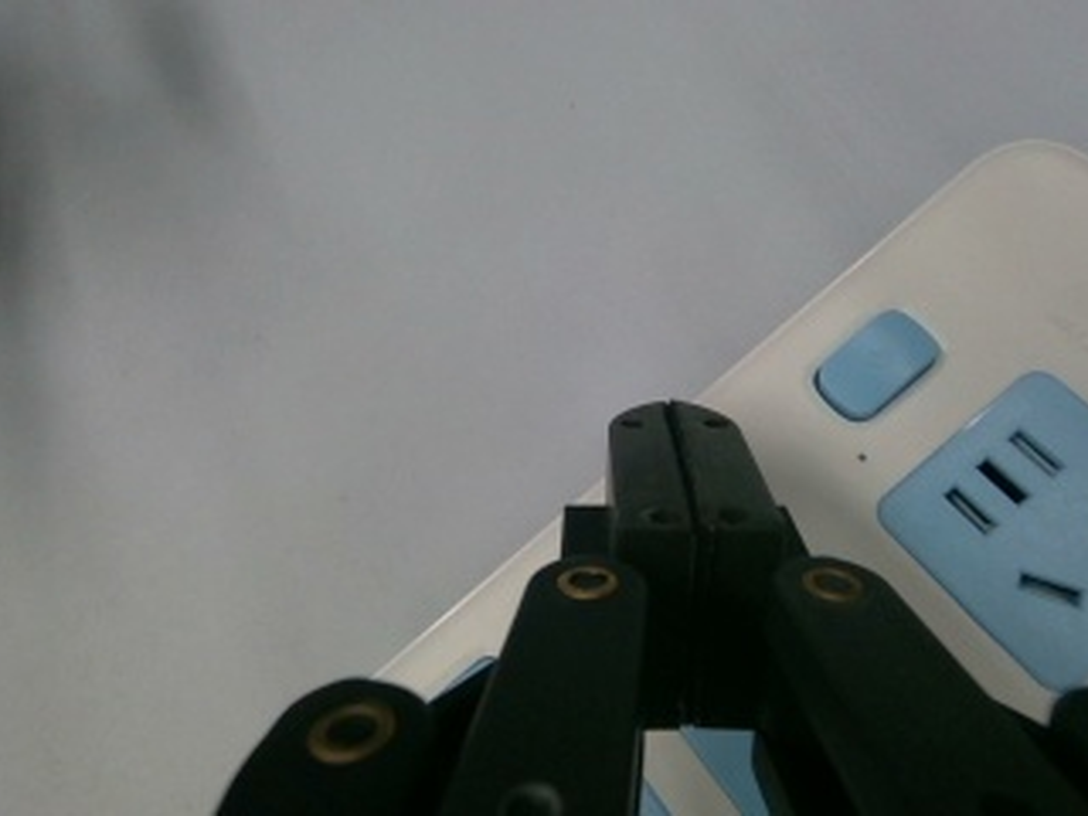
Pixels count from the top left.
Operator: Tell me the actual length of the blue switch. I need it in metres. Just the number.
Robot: 0.018
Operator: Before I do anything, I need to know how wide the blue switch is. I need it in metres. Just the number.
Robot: 0.012
